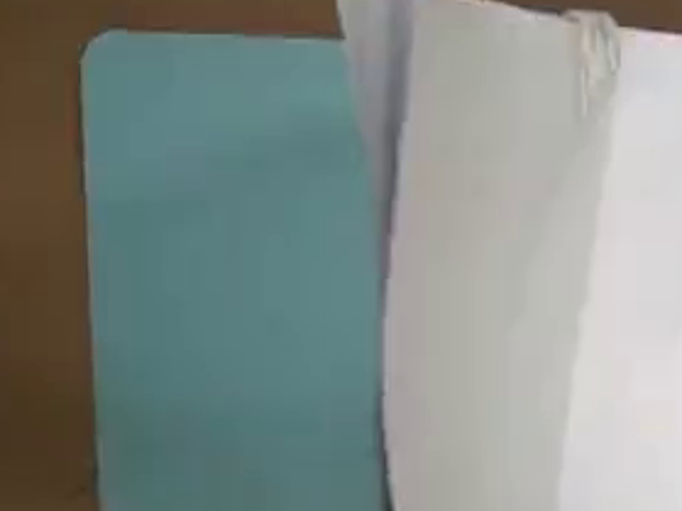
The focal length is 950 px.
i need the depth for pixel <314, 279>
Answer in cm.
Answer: Somewhere near 27.0cm.
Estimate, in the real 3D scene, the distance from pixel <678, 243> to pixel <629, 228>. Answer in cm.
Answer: About 1.5cm apart.
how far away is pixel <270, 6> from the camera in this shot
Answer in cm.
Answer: That's 26.3cm.
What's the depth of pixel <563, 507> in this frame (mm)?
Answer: Its depth is about 274mm.
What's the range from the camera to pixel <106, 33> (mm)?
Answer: Approximately 263mm.
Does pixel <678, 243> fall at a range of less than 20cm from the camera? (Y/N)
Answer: N
